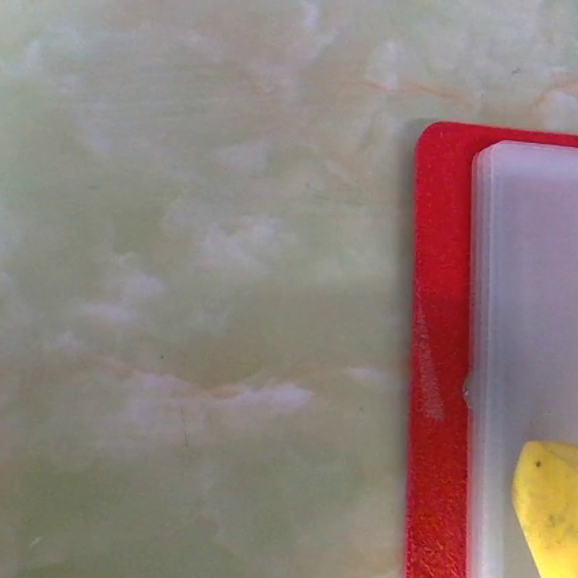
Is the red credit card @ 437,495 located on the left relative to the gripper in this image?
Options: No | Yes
No

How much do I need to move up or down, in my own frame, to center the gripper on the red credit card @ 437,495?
Down: 1.4cm.

